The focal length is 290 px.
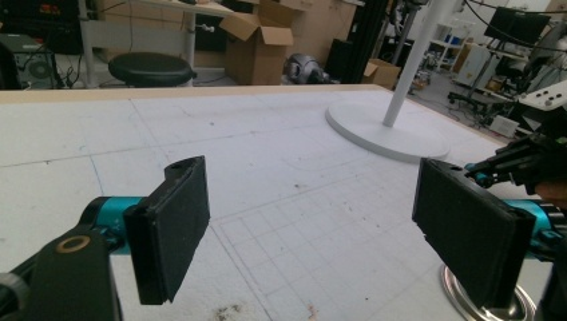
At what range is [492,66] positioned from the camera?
3.56 metres

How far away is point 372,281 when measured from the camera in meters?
0.22

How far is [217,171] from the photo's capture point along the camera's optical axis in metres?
0.30

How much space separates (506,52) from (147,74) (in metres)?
3.96

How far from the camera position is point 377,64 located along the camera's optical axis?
276.9cm

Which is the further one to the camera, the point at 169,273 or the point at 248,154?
the point at 248,154

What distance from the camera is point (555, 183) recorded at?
314 millimetres

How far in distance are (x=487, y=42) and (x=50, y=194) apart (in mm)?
4897

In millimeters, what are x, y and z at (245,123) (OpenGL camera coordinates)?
(-54, 52, -411)

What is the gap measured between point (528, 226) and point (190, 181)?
0.273ft

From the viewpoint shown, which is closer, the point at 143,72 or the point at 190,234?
the point at 190,234

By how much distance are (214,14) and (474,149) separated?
141.6 cm

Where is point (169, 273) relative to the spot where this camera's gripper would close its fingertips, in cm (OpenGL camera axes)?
(-3.7, -2.0, 4.4)

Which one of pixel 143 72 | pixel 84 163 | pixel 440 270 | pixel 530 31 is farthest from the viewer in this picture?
pixel 530 31

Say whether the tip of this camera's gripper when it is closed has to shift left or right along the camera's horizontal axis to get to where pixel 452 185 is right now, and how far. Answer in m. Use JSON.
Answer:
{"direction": "right", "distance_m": 0.039}

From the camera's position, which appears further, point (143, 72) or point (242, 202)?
point (143, 72)

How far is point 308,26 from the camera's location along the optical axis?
9.823 feet

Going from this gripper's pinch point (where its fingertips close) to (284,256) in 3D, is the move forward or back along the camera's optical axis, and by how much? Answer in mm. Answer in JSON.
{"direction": "forward", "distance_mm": 113}

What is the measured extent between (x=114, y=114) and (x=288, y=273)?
294 mm

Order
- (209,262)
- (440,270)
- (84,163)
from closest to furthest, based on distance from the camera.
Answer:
(209,262), (440,270), (84,163)

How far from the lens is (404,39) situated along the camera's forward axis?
3436mm

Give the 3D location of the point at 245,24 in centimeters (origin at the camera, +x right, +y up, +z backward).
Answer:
(-29.6, 104.4, -222.8)

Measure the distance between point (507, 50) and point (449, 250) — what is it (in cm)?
444.5

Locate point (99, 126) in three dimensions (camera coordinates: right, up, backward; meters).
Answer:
(-0.210, 0.039, -0.329)

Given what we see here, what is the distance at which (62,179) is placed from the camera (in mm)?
247

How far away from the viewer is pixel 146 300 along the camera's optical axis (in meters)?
0.07

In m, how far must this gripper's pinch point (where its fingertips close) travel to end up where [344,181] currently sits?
0.23
